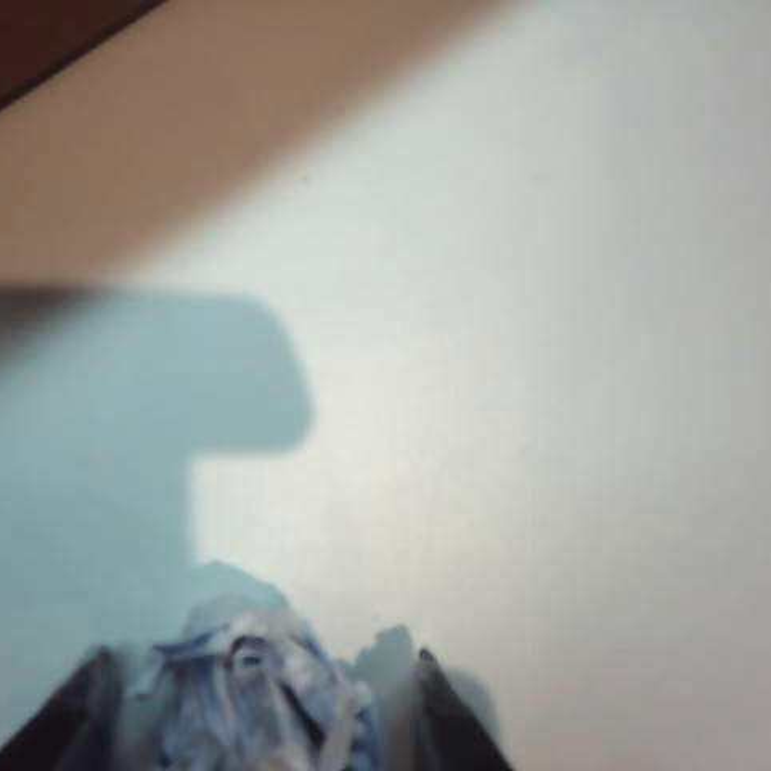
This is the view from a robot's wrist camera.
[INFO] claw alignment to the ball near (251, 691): left 2 millimeters, down 9 millimeters
